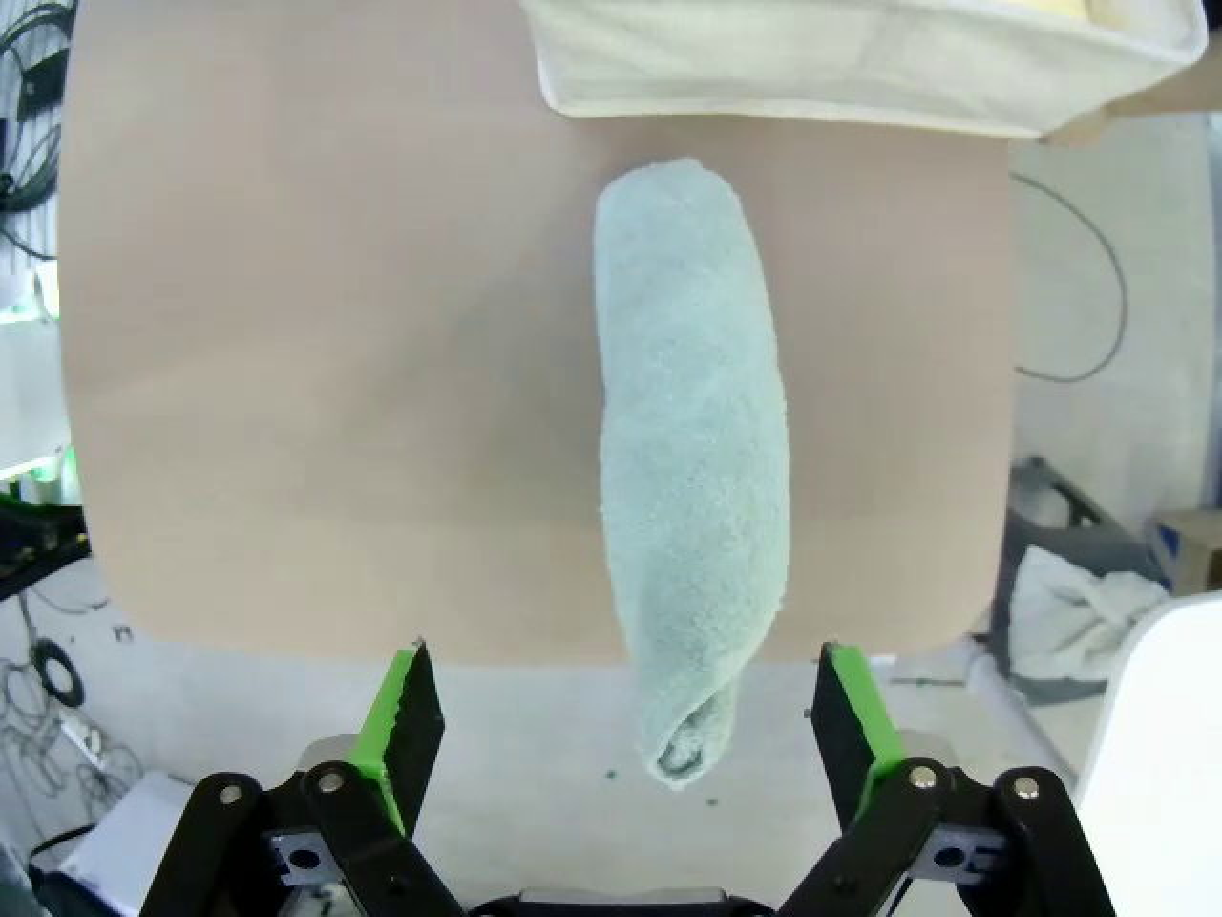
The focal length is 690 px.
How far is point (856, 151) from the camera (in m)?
0.312
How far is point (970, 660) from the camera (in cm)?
86.8
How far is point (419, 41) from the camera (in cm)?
31.1
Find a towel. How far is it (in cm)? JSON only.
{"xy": [692, 461], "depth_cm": 21.5}
